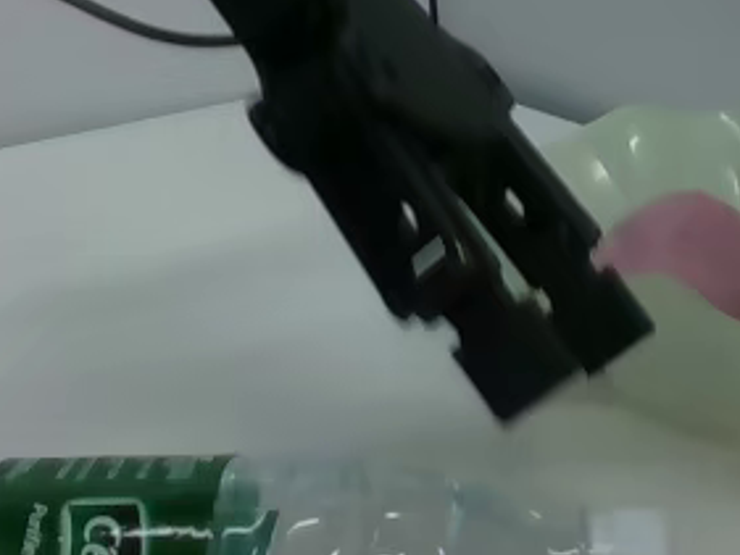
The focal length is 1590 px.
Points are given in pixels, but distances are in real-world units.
spatial distance the spot at pixel column 588, row 145 to the spot at pixel column 156, row 188 - 26.4 cm
sensor-to-spot at pixel column 438, row 424 distance - 49.8 cm
the spot at pixel column 599, row 1 depth (from camera) - 78.6 cm
the spot at pixel column 156, row 188 depth - 77.1 cm
distance camera to the spot at pixel column 588, row 145 - 58.2 cm
depth reading for the spot at pixel column 533, row 240 - 34.9 cm
